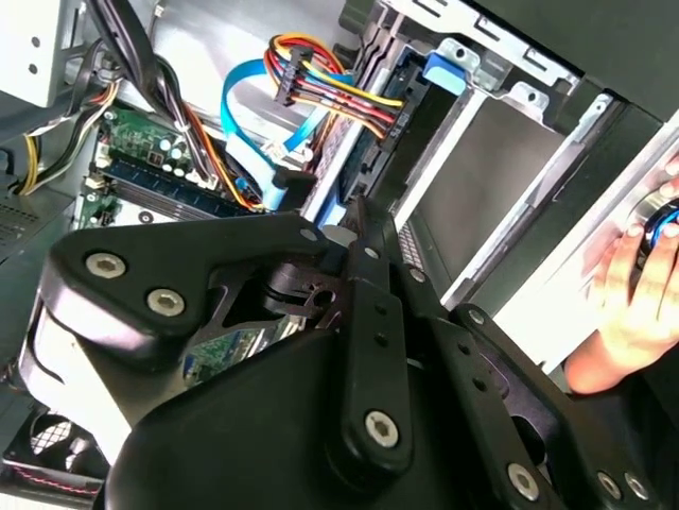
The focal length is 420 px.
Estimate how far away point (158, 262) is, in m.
0.08
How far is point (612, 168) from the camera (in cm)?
17.1
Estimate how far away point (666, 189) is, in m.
0.36
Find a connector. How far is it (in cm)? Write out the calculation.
Position in the image: (300, 53)
Edges: (283, 104), (303, 47)
Span in the image = sqrt((303 - 283)^2 + (104 - 47)^2) = 60 px
Real span ≈ 2.4 cm
Distance = focal length * real span / span in the image = 420 * 2.4 / 60 = 16.8 cm
